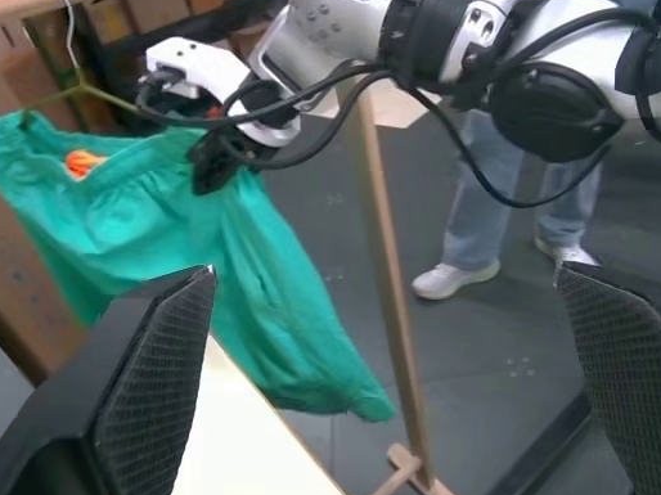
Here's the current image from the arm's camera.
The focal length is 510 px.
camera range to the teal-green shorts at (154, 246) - 452mm
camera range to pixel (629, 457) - 82mm
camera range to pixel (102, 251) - 427mm
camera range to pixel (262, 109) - 343mm
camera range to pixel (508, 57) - 279mm
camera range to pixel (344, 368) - 505mm
